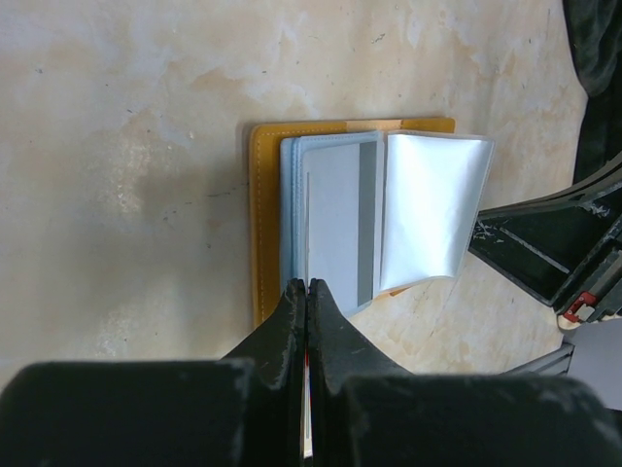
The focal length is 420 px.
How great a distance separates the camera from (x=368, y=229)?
21.4 centimetres

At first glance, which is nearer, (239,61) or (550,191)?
(239,61)

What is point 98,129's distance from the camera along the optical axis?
0.417 feet

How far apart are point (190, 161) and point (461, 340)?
298 mm

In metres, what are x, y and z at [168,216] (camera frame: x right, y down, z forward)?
(-0.051, -0.006, 0.149)

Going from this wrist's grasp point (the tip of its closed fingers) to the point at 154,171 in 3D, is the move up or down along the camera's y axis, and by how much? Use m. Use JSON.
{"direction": "up", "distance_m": 0.040}

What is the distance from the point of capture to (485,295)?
1.249 ft

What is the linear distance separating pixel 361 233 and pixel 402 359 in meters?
0.128

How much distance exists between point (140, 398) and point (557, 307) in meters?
0.271

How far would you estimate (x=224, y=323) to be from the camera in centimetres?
17.7

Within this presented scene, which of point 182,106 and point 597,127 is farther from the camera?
point 597,127

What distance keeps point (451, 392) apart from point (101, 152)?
0.129m

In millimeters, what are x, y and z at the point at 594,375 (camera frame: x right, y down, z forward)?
(470, 235, 694)

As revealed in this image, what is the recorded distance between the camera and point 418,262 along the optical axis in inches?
9.70

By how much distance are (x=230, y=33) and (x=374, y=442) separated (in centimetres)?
15.4

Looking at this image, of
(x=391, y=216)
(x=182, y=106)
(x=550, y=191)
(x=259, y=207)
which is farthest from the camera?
(x=550, y=191)

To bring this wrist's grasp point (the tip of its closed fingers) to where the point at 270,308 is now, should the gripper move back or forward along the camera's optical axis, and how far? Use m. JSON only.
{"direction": "forward", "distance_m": 0.040}

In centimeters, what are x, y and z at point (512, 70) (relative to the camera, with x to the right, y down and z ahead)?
(15.7, -12.6, 32.5)

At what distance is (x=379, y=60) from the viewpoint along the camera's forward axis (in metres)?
0.212

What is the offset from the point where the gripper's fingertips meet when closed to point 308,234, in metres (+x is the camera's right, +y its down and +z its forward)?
(0.000, -0.019, 0.037)

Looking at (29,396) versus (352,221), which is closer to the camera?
(29,396)

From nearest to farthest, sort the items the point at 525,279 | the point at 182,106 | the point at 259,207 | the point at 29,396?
the point at 29,396, the point at 182,106, the point at 259,207, the point at 525,279

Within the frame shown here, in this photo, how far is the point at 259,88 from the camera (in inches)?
6.50

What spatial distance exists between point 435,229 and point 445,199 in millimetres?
18

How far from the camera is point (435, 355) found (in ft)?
1.091

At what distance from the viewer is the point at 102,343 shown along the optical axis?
14.1 cm

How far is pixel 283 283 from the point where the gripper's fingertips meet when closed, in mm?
38
